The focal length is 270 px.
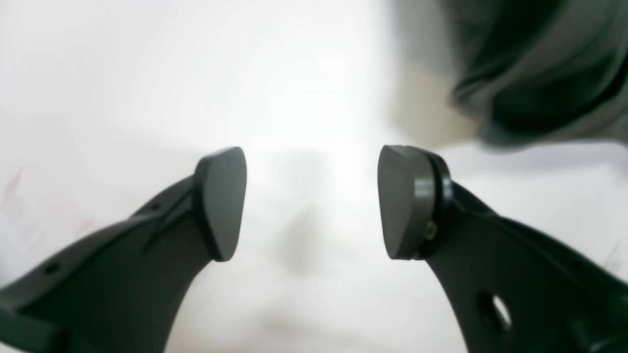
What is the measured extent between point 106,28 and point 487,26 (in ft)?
1.022

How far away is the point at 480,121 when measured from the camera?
0.519 ft

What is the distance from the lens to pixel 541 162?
0.495 ft

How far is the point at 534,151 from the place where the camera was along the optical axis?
151 millimetres

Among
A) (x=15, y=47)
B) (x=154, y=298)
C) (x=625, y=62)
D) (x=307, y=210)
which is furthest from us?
(x=15, y=47)

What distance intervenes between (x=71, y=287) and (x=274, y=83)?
174 millimetres

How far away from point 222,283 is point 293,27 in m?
0.223

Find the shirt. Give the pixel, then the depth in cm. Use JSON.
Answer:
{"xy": [539, 73], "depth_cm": 14.3}

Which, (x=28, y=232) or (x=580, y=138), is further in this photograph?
(x=28, y=232)

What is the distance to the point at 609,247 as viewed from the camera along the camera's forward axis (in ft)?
0.481

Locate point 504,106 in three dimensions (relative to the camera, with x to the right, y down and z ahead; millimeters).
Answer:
(107, -42, 153)

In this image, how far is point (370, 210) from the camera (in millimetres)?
189

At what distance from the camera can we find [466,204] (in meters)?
0.074

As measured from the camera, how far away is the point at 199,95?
0.720 ft

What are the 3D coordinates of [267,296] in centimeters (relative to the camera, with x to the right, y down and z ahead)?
(-4.6, 10.2, 23.2)

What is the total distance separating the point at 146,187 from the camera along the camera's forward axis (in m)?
0.257

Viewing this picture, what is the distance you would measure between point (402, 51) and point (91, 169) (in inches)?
12.68

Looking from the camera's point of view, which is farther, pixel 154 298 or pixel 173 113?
pixel 173 113
